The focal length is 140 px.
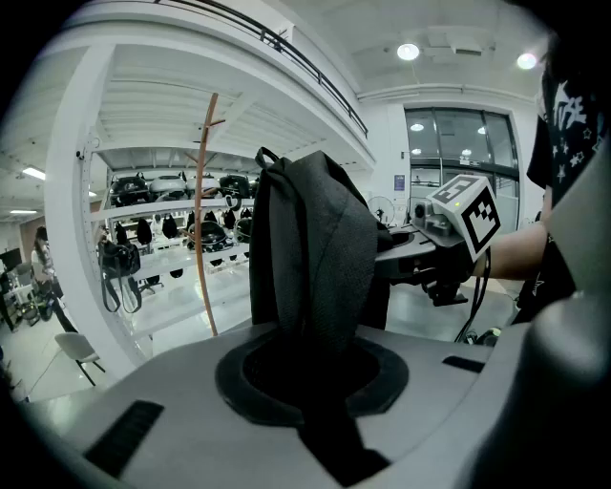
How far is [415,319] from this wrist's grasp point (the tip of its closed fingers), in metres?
2.141

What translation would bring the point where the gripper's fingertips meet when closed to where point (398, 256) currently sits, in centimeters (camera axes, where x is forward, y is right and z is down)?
(3.6, 9.6, -3.9)

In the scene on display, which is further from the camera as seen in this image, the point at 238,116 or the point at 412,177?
the point at 412,177

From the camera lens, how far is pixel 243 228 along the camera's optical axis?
1.461m

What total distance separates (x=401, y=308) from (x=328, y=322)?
7.371 feet

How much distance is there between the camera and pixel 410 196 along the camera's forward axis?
3.547 metres

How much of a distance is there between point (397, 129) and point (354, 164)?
1743mm

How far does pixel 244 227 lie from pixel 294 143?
2.681 meters

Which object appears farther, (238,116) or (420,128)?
(420,128)

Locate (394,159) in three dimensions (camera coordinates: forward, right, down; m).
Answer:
(3.492, 2.604, -2.508)

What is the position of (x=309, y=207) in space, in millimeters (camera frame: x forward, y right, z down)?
(90, 2, -23)

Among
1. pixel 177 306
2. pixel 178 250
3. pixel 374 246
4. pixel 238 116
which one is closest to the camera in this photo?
pixel 374 246

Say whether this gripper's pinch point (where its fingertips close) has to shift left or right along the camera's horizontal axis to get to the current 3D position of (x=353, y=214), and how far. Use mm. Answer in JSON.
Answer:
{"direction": "right", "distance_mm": 22}

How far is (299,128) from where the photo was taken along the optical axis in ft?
7.601

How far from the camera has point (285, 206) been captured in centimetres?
9.6

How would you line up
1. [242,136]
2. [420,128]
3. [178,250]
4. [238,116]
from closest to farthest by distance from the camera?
[178,250] < [238,116] < [242,136] < [420,128]

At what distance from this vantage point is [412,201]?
361.5cm

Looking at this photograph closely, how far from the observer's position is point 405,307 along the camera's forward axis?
1718 mm

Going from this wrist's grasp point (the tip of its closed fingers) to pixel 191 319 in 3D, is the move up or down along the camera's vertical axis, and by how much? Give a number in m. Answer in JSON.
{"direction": "down", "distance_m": 0.561}

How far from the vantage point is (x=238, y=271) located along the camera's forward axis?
1.707 m

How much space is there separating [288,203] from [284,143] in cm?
369.8

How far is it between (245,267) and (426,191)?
4903 millimetres

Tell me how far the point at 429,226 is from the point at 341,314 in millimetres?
176

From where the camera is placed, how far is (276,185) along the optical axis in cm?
9.9

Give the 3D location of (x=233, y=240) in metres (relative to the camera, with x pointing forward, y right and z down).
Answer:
(1.351, -0.727, -0.039)

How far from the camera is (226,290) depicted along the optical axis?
1284 mm

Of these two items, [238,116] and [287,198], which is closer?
[287,198]
